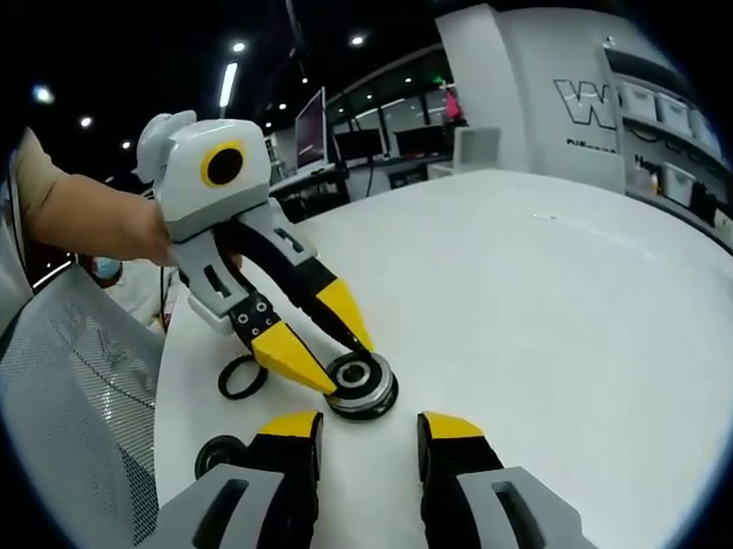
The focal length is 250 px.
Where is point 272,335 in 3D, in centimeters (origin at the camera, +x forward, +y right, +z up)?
(11.8, -4.8, -3.1)

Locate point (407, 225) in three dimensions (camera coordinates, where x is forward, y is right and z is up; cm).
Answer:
(39.2, 6.7, 8.0)

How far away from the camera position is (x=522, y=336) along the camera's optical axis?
5.74 inches

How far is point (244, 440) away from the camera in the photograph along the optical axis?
116 millimetres

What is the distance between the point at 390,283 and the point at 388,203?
36.1cm

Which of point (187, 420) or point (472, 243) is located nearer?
point (187, 420)

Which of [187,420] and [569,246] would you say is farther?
[569,246]

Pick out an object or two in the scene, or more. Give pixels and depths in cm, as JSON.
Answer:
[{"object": "wheel", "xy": [361, 382], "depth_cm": 12.3}]

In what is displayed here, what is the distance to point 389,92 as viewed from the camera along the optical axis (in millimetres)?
2983

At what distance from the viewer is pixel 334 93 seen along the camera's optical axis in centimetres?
332.9

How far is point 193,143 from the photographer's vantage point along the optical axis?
9.3cm

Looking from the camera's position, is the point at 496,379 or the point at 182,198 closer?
the point at 182,198

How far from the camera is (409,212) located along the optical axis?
0.460 metres

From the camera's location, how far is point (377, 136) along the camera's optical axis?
231.0 centimetres

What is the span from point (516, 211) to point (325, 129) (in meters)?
0.483

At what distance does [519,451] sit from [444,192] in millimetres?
581

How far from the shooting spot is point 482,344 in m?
0.151

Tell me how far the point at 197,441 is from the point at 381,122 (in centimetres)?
410.1
